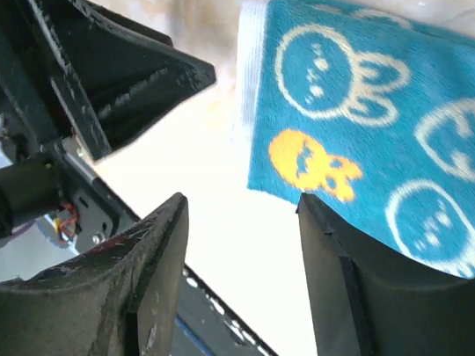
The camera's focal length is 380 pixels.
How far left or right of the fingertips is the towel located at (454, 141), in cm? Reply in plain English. About 9.5 cm right.
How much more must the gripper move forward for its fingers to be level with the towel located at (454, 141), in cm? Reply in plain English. Roughly 3.3 cm.
